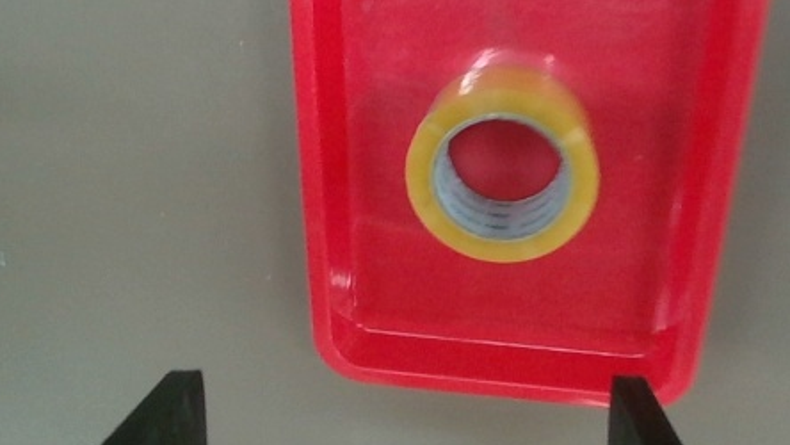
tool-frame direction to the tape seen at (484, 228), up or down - down
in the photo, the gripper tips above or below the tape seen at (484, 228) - below
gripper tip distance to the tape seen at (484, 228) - 0.261 meters
